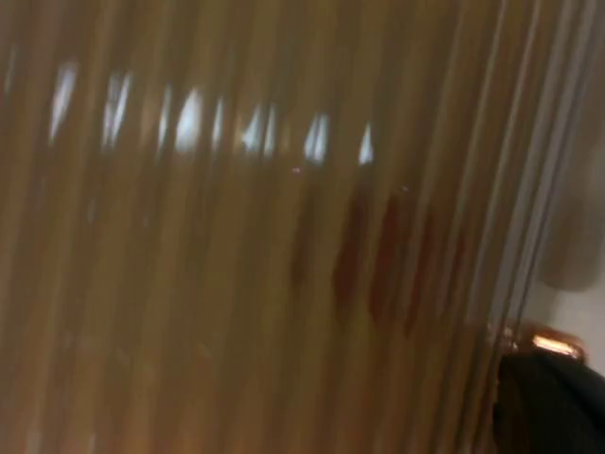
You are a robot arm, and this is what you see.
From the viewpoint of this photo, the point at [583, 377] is 10.6 centimeters away.
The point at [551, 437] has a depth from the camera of 8.6 centimeters.
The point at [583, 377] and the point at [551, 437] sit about 2.4 centimeters from each other.
